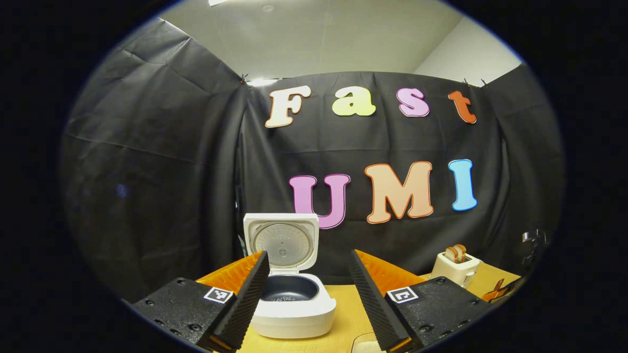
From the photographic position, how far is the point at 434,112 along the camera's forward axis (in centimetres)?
68.7

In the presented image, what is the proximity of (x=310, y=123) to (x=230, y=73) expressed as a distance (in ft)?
2.040

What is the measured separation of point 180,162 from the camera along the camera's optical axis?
0.470 m

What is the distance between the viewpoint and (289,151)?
84.4 cm

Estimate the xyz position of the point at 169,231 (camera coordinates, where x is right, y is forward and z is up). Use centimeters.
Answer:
(-47.5, 38.4, -20.7)

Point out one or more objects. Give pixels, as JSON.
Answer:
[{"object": "white toaster", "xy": [454, 267]}, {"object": "wooden table", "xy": [343, 323]}, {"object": "white rice cooker", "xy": [292, 307]}]

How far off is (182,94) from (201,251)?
71.3cm

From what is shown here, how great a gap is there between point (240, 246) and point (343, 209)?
57.9cm

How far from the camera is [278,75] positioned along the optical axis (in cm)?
100.1

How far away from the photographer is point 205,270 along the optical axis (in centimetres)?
50.7

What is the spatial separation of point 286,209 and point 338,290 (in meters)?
0.506

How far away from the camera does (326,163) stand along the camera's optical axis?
78.3 centimetres

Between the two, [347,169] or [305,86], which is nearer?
[347,169]

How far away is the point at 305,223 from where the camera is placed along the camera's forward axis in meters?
0.491

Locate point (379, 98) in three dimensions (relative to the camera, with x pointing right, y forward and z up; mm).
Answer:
(348, 767, 464)

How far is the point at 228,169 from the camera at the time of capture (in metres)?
0.759

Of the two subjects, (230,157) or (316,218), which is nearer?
(316,218)

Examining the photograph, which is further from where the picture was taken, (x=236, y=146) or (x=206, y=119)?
(x=236, y=146)
